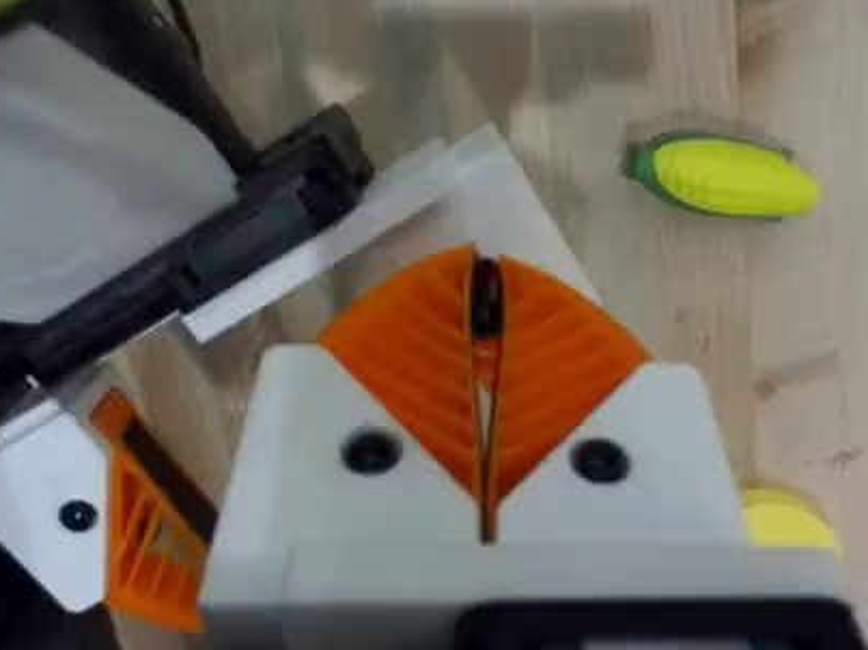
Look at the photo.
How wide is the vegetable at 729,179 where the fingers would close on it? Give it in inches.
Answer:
1.5 in
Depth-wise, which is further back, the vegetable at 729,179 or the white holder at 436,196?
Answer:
The vegetable
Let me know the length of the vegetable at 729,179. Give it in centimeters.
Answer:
9.1 cm
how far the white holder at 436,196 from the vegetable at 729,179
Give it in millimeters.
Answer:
211 mm
